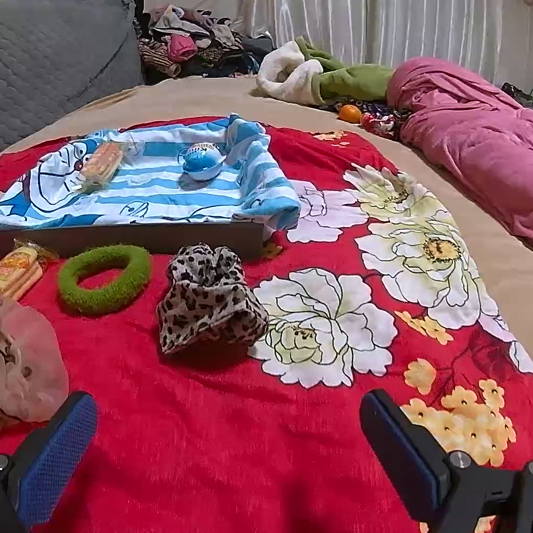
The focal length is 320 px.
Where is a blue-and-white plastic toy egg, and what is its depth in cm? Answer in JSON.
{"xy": [203, 158], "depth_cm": 34.5}
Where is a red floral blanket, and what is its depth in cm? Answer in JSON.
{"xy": [229, 482], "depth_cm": 13.5}
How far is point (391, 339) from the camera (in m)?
0.188
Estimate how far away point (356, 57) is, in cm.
174.8
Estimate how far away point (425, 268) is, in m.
0.238
